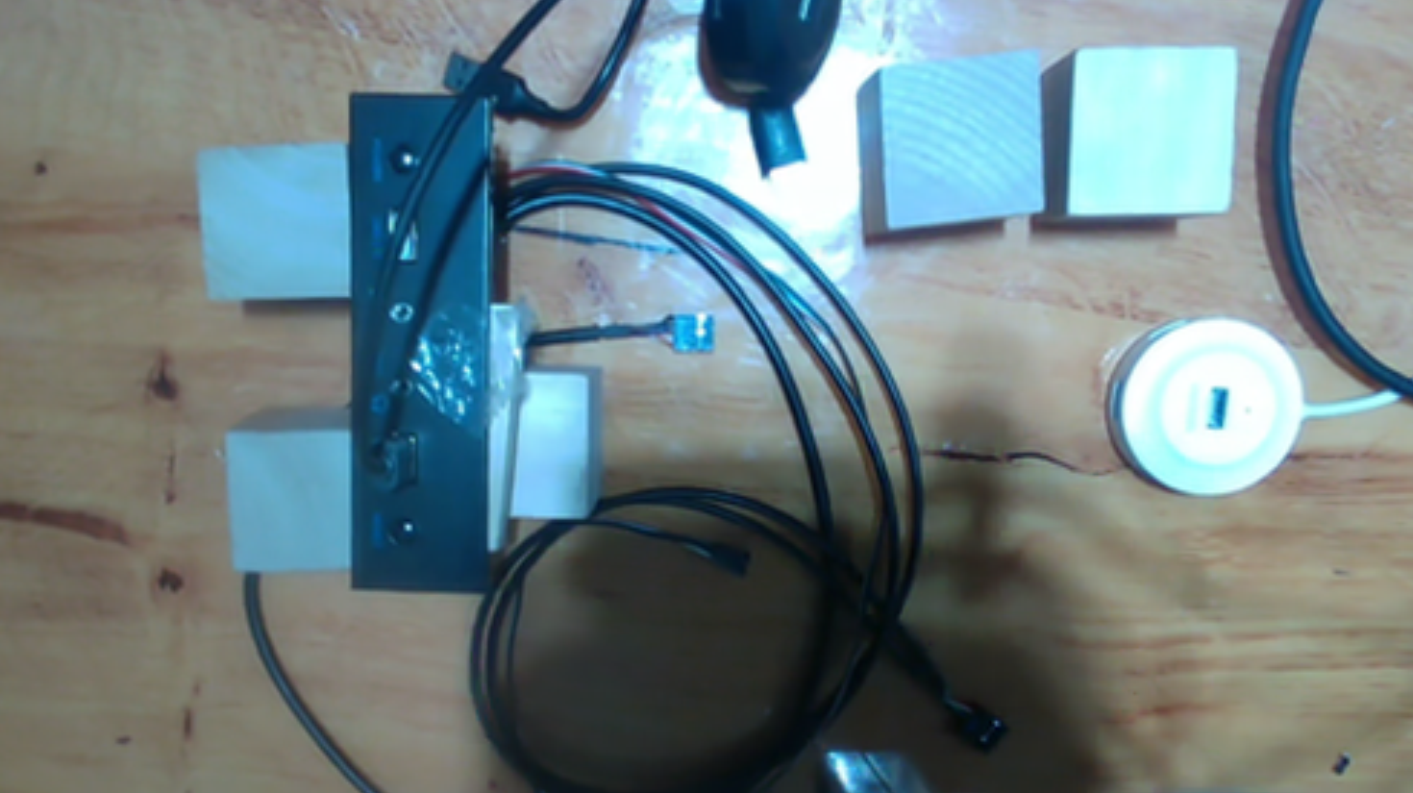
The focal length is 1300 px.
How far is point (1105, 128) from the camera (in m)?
0.400
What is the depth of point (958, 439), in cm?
46.6
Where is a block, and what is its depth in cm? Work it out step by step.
Position in the image: (950, 113)
Edges: (862, 152), (1039, 133)
Span in pixels = sqrt((1039 - 862)^2 + (152 - 133)^2) = 178 px
Actual span: about 5.5 cm
Depth = focal length * actual span / span in pixels = 1300 * 5.5 / 178 = 40.2 cm
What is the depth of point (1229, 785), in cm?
48.0
